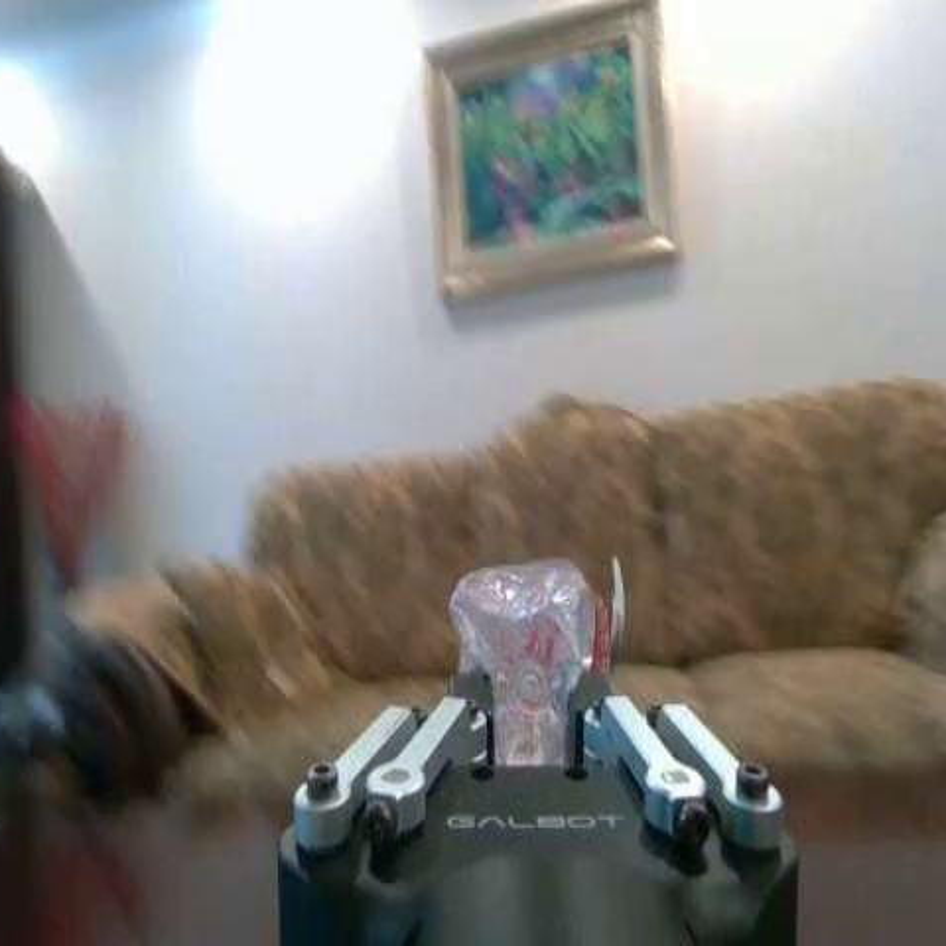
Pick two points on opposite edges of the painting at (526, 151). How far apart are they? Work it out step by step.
Physical size: about 75.7 cm
Edge pixels: (434, 158), (664, 141)
Apparent size = sqrt((664 - 434)^2 + (158 - 141)^2) = 231 px
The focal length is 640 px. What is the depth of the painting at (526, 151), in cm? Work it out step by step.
Depth = focal length * physical size / apparent size = 640 * 75.7 / 231 = 209.7 cm
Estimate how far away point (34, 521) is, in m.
2.571
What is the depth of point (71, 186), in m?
2.540
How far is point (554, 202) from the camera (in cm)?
212.0
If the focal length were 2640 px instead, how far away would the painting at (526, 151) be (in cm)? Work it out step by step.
Depth = focal length * physical size / apparent size = 2640 * 75.7 / 231 = 865.1 cm
